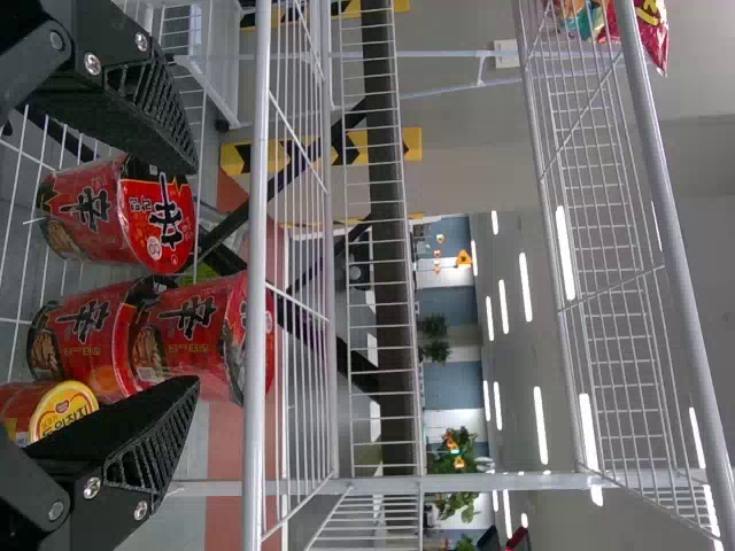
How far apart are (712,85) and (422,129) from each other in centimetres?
102.7

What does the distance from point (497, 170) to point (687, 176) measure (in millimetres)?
885

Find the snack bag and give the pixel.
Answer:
[651, 29]

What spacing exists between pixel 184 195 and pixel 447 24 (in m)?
1.634

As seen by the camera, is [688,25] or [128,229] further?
[688,25]

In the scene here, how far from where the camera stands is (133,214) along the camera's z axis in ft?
1.478

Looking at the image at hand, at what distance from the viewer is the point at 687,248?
91.63 inches

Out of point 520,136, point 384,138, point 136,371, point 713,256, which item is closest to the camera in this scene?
point 136,371

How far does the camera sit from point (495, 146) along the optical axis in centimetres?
172.6

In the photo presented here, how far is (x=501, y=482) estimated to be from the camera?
1.605 feet

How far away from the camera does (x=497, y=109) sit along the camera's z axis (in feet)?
5.500

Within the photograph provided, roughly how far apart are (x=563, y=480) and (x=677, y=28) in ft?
6.142

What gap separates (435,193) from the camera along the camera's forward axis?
6.999 feet

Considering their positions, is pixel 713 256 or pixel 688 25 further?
pixel 713 256

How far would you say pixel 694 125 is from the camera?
63.80 inches

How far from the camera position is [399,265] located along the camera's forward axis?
558 millimetres

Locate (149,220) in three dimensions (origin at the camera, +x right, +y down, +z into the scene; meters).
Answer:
(-0.233, -0.054, 0.472)

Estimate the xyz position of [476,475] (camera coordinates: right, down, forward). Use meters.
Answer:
(0.114, 0.225, 0.497)
